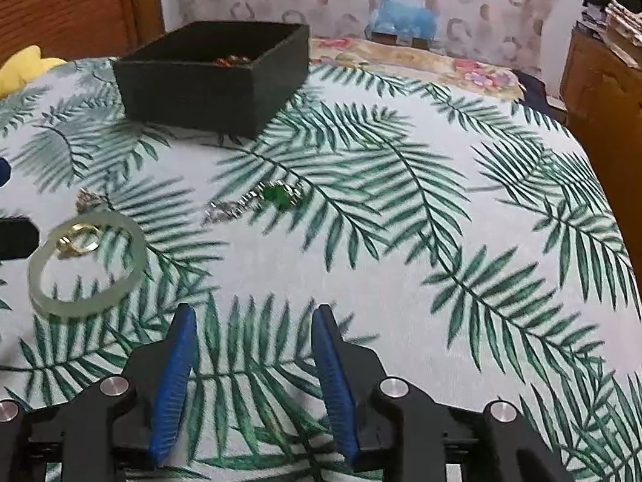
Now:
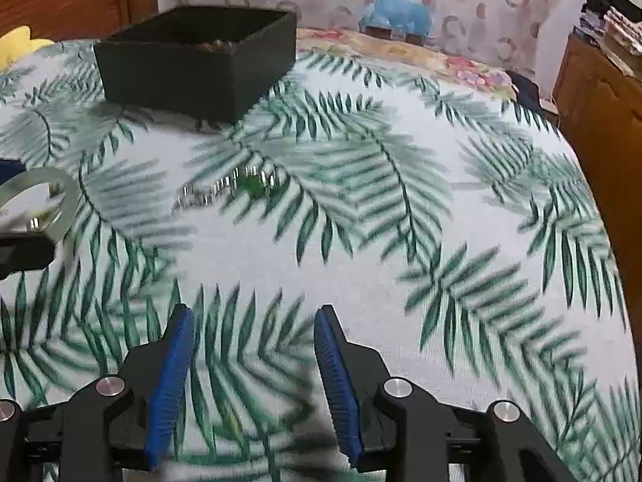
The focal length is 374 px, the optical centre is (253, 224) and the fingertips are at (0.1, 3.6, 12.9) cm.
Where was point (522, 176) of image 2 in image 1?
[535, 177]
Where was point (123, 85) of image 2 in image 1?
[143, 102]
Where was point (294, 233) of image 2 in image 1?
[321, 242]
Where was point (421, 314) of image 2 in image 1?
[446, 315]
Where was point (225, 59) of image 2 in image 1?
[243, 75]
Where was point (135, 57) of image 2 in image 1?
[154, 76]
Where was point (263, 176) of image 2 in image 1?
[287, 188]
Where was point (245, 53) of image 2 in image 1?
[262, 68]
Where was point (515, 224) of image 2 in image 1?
[530, 223]
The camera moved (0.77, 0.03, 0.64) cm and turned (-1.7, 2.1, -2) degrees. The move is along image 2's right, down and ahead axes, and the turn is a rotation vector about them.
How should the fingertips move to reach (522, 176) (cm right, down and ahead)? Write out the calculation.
In image 1: (535, 177)
Lens distortion: too large to triangulate
Depth ≈ 21.5 cm
Right of the camera ≈ 19.3 cm
Down from the camera ≈ -3.4 cm
From the fingertips = (right, down, depth) - fingertips = (19.3, -3.4, 21.5) - (0.1, 3.6, 12.9) = (19.2, -7.0, 8.6) cm
Between the fingers? no
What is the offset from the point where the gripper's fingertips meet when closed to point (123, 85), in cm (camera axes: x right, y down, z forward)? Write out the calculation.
In image 1: (143, 102)
Lens distortion: too large to triangulate
Depth ≈ 27.2 cm
Right of the camera ≈ -10.4 cm
Down from the camera ≈ -11.1 cm
From the fingertips = (right, down, depth) - fingertips = (-10.4, -11.1, 27.2) - (0.1, 3.6, 12.9) = (-10.5, -14.7, 14.3) cm
Between the fingers? no
